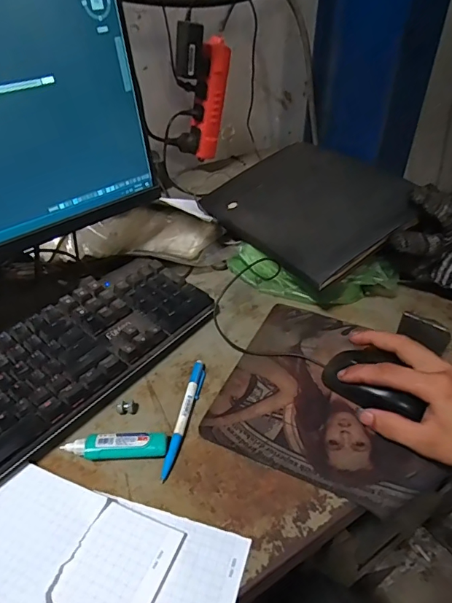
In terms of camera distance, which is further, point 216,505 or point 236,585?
point 216,505

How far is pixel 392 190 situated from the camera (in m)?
0.564

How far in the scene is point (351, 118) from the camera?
0.905 meters

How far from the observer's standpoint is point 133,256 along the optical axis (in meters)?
0.601

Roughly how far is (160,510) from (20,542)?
108 millimetres

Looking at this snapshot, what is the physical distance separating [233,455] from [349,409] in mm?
125

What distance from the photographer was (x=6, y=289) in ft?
1.840

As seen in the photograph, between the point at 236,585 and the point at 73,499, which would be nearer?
the point at 236,585

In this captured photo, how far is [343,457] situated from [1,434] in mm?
303

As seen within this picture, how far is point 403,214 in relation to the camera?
0.540 m

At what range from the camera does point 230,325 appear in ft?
1.749

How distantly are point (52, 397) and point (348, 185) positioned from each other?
1.497ft

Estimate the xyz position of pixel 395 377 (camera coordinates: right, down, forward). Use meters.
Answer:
(0.151, 0.068, 0.395)

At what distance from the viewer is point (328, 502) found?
14.25 inches

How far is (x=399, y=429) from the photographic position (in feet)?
1.289

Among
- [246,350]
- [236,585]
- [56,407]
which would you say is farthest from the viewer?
[246,350]

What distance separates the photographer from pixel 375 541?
3.388ft

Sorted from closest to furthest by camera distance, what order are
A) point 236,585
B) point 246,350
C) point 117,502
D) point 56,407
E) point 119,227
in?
point 236,585 → point 117,502 → point 56,407 → point 246,350 → point 119,227

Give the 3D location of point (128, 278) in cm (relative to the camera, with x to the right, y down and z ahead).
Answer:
(-11.9, -2.7, 53.8)

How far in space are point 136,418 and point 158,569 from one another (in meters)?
0.145

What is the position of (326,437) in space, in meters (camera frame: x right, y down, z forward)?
(0.093, 0.127, 0.408)

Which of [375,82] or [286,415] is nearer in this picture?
[286,415]

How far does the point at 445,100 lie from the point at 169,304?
143.6cm
